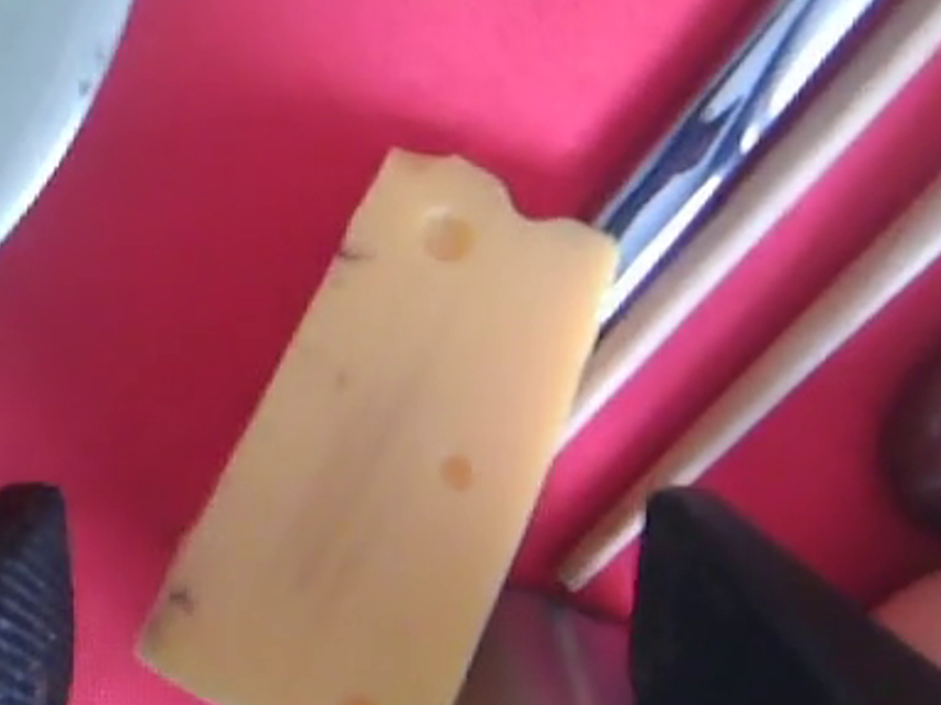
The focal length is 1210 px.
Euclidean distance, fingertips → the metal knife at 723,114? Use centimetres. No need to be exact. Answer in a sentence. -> It measures 7 centimeters.
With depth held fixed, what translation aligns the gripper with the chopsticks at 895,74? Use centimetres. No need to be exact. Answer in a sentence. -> Translate 7 centimeters to the right and 4 centimeters up.
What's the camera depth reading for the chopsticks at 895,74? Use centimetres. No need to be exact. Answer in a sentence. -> It's 15 centimeters away.
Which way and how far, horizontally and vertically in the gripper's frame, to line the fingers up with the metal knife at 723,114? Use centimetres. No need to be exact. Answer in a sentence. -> The alignment correction needed for the metal knife at 723,114 in the tool frame is 5 centimeters to the right and 4 centimeters up.
